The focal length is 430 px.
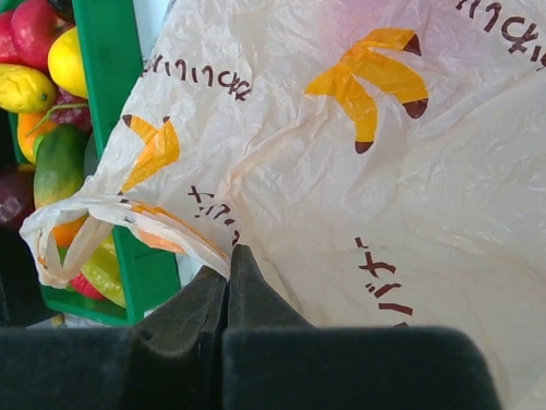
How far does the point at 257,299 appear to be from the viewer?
0.312 ft

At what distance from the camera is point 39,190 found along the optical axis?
15.51 inches

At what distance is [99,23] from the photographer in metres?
0.365

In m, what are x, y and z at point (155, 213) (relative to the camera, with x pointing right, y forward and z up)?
(-0.041, 0.147, -0.003)

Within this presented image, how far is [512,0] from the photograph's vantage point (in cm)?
20.6

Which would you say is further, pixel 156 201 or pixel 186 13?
pixel 186 13

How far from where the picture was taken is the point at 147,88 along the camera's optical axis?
195 mm

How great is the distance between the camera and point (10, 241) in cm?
50.2

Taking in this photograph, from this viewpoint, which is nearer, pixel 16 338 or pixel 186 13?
pixel 16 338

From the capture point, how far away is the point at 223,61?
0.659ft

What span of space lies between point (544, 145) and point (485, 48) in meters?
0.055

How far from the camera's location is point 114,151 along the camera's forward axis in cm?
18.5

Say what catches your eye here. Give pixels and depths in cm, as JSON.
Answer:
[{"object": "tray", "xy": [107, 44], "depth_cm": 37.1}, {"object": "plastic bag", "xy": [445, 262], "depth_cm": 21.9}]

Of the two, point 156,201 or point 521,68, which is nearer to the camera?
point 156,201

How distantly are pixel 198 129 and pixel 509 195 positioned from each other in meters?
0.153

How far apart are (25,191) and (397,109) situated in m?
0.406

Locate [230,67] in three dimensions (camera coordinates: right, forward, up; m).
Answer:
(-0.020, 0.201, 0.065)

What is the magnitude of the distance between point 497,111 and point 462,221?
0.056m
